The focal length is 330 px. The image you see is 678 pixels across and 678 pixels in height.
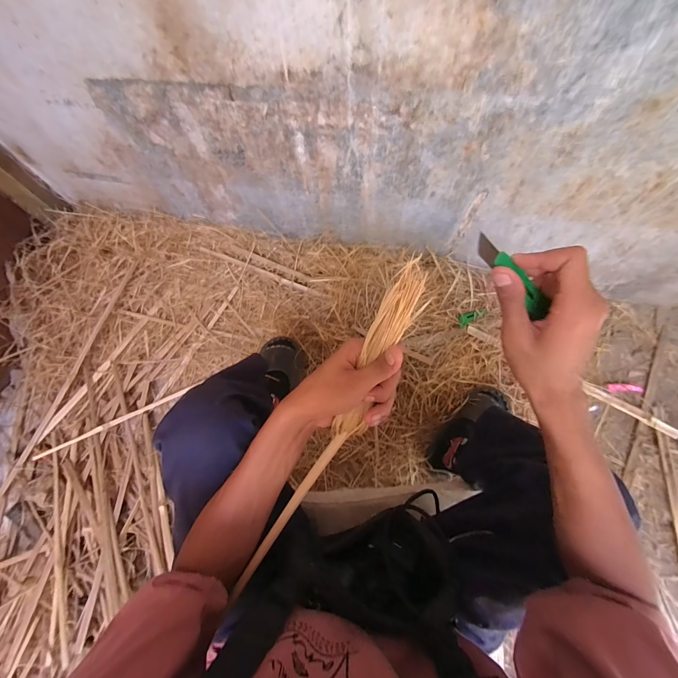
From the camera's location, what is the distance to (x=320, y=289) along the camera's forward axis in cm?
103.0

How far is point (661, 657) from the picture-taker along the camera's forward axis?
27.2cm

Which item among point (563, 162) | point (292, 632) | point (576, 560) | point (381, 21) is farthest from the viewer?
point (563, 162)

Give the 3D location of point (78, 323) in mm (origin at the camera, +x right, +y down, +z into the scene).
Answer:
(-816, -48, 1022)

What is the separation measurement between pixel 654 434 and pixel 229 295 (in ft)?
4.25

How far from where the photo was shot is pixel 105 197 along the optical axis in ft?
3.26

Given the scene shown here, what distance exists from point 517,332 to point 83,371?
3.891 feet

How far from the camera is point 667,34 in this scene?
17.57 inches

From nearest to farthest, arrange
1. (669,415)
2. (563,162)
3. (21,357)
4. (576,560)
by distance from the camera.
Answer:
(576,560) → (563,162) → (669,415) → (21,357)

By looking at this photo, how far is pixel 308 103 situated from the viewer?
0.62 meters

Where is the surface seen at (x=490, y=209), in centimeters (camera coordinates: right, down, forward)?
(36.6, -31.2, 78.4)

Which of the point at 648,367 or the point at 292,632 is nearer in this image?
the point at 292,632

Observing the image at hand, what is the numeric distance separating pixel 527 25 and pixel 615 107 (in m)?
0.21

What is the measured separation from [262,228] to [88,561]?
1.04 m

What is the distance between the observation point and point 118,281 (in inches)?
40.81

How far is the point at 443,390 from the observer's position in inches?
35.31

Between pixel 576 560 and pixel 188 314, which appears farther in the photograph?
pixel 188 314

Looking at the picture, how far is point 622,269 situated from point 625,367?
288mm

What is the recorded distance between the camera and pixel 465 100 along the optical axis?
56.8 centimetres

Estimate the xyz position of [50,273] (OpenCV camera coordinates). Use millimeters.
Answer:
(-927, -212, 1048)

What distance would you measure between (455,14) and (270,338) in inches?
32.67

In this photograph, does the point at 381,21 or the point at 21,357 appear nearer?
the point at 381,21

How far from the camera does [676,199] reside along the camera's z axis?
670mm
